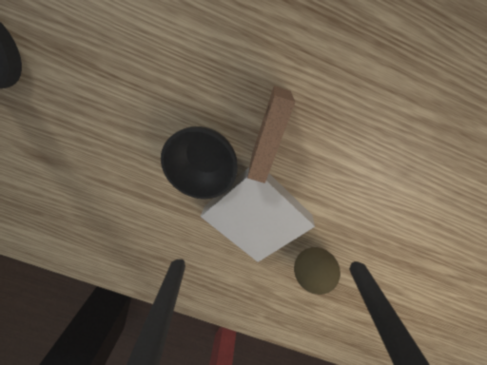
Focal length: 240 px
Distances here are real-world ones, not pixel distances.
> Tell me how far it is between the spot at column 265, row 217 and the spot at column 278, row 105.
0.160 meters
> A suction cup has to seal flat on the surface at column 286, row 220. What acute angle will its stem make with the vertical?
0 deg
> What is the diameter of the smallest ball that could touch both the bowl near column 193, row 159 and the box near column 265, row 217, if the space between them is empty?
0.008 meters
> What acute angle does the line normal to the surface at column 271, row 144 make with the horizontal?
90 deg
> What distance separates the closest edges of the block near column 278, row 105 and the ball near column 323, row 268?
0.150 meters
